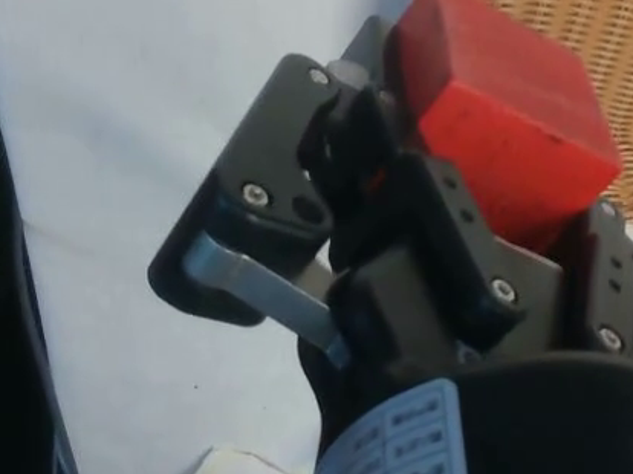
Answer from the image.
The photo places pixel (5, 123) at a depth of 25.1 inches.
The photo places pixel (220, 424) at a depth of 33.7 inches.
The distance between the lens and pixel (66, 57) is 23.7 inches.
